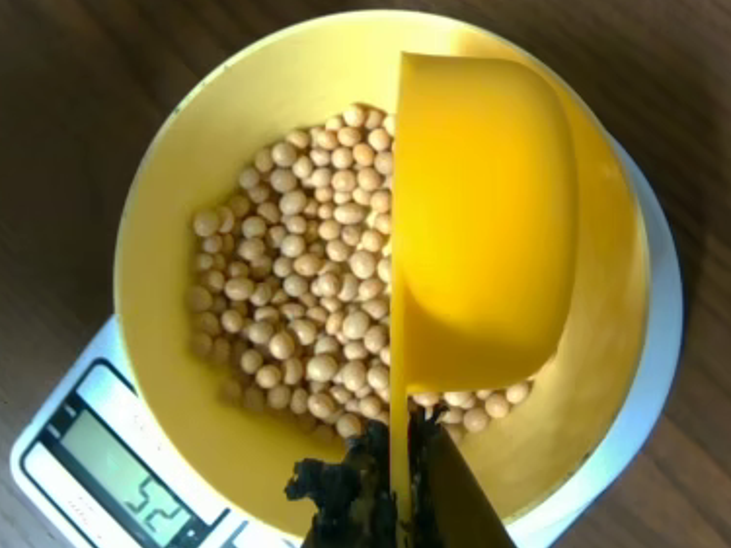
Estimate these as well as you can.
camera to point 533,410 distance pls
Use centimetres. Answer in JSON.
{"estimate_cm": 15.7}
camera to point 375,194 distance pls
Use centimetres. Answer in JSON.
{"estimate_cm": 17.3}
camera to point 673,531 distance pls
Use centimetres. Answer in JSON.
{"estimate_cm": 20.6}
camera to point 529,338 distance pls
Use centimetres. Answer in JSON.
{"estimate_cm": 10.2}
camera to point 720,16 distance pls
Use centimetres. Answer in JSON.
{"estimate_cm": 20.5}
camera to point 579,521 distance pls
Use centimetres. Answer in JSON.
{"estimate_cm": 21.1}
